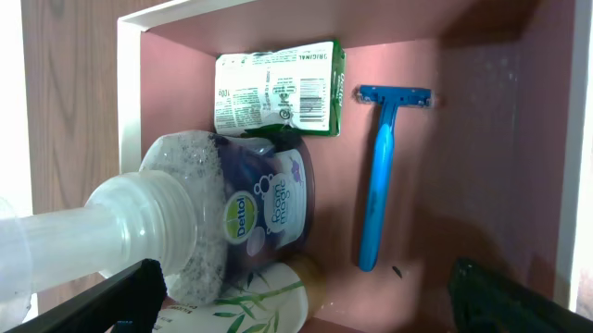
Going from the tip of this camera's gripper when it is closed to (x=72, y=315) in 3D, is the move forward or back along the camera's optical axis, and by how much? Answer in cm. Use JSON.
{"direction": "back", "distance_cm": 3.6}

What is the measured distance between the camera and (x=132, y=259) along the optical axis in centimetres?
10.2

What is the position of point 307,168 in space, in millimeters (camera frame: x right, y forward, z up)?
(5, 196, -1)

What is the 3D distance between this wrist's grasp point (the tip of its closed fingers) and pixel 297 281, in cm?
8.9

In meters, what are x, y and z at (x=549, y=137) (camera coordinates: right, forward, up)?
(0.084, 0.100, 0.010)

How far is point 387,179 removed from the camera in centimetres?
17.9

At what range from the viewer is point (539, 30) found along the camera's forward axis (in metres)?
0.127

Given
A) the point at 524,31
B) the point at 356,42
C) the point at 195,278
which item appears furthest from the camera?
the point at 356,42

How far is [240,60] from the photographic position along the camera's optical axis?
7.67 inches

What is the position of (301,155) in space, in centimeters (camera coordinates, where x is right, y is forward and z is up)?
(0.2, 19.3, 0.7)

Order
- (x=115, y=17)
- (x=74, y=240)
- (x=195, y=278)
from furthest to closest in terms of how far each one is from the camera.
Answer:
(x=115, y=17)
(x=195, y=278)
(x=74, y=240)

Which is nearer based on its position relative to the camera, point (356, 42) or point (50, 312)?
point (50, 312)

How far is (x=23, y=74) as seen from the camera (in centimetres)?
39.1

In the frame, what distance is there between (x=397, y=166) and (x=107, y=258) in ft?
0.496

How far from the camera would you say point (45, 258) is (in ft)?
0.272

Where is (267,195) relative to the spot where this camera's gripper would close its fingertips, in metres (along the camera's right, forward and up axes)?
(-0.015, 0.057, 0.019)

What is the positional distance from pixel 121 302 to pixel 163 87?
0.137m

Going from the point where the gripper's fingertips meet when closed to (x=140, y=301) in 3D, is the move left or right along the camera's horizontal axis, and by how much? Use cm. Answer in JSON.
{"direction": "left", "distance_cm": 4.3}

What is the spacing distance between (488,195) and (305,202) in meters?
0.103

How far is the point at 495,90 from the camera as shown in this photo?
0.518 ft

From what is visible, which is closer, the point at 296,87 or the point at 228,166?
the point at 228,166

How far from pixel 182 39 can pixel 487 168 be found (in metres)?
0.187

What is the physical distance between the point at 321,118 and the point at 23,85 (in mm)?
440

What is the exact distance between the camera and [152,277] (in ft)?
0.291

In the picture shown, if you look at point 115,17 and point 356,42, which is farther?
point 115,17

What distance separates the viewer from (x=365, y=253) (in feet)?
0.607

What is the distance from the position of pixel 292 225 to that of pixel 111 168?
0.783 ft
